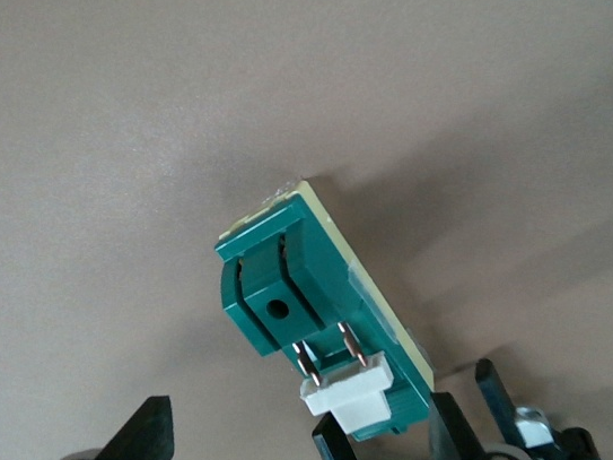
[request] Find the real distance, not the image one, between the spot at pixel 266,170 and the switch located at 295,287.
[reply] 5.8 cm.
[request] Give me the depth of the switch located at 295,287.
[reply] 16.0 cm.
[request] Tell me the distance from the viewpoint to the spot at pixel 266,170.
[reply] 19.1 cm.
